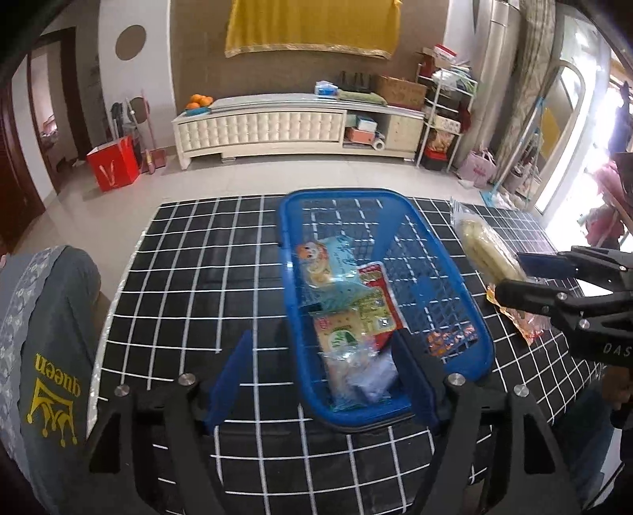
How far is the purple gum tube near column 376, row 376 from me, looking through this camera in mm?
about 224 mm

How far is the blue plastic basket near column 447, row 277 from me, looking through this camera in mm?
about 235 mm

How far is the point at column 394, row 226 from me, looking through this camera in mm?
about 332 mm

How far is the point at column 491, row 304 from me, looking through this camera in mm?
about 359 mm

